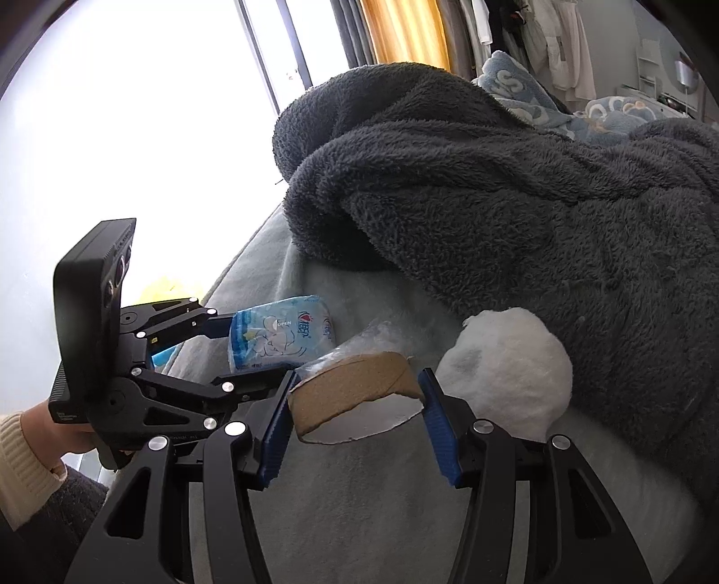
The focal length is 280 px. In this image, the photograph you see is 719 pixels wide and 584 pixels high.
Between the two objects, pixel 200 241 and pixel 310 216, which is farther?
pixel 200 241

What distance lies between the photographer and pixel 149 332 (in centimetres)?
15.4

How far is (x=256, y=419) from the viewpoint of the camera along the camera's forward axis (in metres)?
0.08

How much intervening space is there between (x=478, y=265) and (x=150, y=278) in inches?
50.28

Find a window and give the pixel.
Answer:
(112, 134)

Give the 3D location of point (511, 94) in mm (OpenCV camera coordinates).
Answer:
(283, -389, 343)

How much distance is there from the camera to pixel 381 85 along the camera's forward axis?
0.19 meters

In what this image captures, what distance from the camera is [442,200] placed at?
14.1 centimetres

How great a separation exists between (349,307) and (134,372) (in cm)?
16.6

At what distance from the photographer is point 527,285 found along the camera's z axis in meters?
0.13

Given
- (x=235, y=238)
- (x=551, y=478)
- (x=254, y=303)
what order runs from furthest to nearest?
(x=235, y=238) → (x=254, y=303) → (x=551, y=478)

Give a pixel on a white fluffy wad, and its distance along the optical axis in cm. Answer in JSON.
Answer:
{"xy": [508, 359], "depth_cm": 10.6}

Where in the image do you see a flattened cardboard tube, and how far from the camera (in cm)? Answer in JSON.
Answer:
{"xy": [351, 391], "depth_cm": 8.9}

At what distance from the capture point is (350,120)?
0.20 meters

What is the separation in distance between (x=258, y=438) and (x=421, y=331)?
141mm

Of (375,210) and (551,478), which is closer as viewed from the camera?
(551,478)

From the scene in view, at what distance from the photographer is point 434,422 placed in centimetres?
9.0

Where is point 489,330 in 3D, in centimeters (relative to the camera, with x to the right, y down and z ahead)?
(6.1, 1.3, 12.0)

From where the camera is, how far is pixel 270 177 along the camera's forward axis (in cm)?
184.0

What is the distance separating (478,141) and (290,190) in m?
0.15
